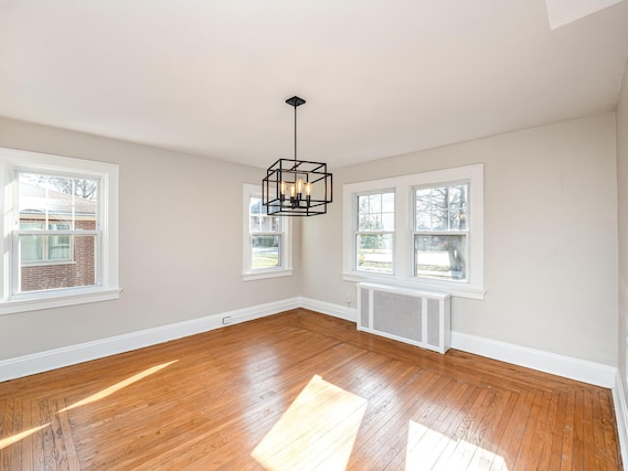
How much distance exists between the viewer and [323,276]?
531cm

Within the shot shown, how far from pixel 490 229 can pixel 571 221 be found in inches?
27.8

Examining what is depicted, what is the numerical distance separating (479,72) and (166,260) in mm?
3939

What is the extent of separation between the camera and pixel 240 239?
15.5 feet

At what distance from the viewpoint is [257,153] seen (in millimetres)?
4170

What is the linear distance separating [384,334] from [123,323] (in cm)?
339

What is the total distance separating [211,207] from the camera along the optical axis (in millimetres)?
4382

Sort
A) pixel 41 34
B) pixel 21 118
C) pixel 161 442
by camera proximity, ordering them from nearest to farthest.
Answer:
pixel 41 34
pixel 161 442
pixel 21 118

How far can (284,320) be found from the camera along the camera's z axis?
4.83 meters

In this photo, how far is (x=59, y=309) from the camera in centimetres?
306

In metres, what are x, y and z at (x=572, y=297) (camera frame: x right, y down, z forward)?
(2.55, 0.61, 3.00)

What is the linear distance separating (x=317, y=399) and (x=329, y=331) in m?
1.76

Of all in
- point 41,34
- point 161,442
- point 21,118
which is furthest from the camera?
point 21,118

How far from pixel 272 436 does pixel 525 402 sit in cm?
216

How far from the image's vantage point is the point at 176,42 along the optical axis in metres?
1.72

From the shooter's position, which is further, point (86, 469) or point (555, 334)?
point (555, 334)

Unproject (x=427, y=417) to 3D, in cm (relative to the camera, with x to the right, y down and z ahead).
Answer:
(89, 144, 235)

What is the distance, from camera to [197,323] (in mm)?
4178

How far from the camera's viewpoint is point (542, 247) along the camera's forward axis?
10.4 ft

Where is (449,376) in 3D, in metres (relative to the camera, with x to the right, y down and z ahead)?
(1.37, 1.43, 3.02)

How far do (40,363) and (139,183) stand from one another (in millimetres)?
2188

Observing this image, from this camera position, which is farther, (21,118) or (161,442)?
(21,118)
